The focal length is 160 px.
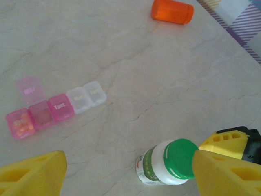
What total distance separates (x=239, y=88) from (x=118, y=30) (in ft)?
1.116

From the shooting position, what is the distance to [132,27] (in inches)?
16.33

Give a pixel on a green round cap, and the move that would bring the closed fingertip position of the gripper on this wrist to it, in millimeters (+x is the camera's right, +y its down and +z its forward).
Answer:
(180, 157), offset (53, 25, 71)

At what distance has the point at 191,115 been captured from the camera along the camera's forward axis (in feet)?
1.072

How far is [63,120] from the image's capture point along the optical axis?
257 mm

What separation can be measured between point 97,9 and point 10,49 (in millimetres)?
231

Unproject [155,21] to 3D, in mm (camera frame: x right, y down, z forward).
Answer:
(79, -220, 454)

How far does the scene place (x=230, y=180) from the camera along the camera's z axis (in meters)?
0.061

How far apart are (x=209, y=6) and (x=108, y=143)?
0.661 meters

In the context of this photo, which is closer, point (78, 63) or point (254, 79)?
point (78, 63)

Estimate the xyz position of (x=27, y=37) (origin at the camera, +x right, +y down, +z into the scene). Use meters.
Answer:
(-0.202, -0.124, 0.318)

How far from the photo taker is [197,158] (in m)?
0.088

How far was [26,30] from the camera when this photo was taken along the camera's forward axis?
0.325 m

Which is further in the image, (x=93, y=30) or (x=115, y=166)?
(x=93, y=30)

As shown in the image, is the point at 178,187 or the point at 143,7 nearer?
the point at 178,187

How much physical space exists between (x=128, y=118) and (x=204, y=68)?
254 millimetres

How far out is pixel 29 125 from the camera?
8.76 inches

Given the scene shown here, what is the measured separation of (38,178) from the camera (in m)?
0.066
